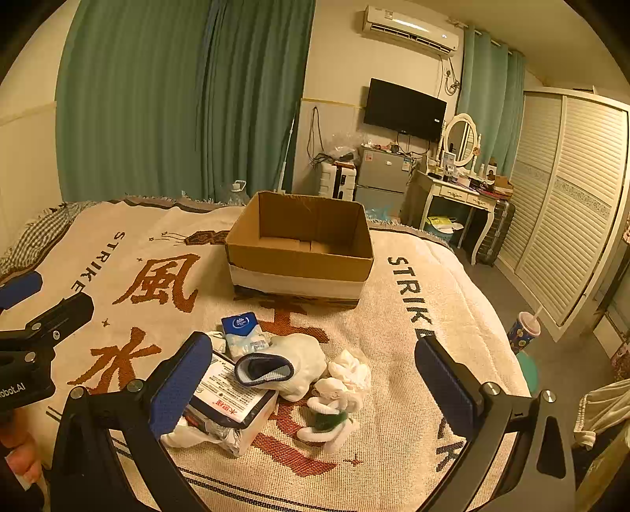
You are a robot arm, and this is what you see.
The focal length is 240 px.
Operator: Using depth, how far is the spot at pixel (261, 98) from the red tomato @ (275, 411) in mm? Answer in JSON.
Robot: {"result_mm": null}
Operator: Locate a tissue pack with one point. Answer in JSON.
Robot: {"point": [232, 398]}
